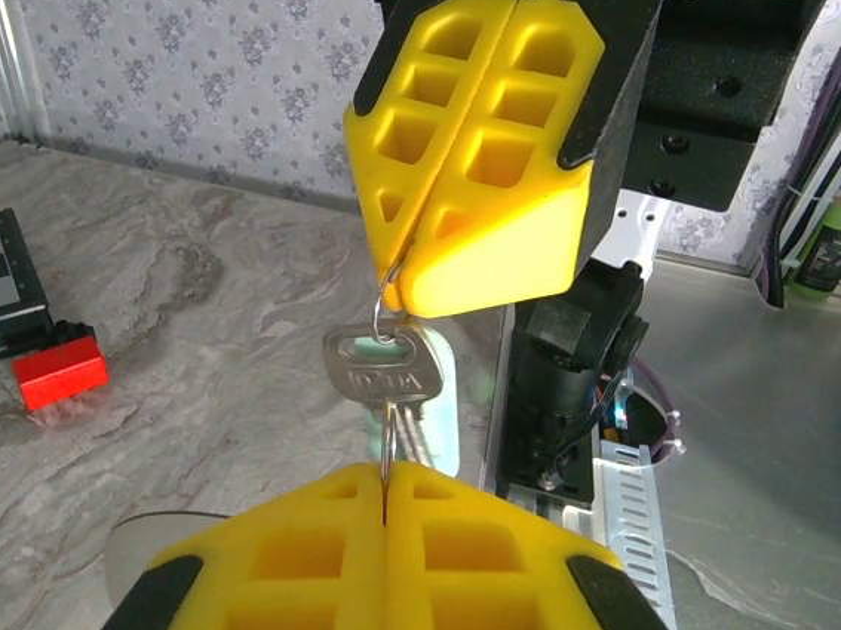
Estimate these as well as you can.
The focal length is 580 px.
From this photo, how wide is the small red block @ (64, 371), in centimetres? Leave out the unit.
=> 4.1
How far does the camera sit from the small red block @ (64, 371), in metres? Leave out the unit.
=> 0.440
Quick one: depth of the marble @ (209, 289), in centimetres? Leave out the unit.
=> 58.1
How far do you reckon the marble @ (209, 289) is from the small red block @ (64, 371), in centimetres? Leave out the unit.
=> 16.9
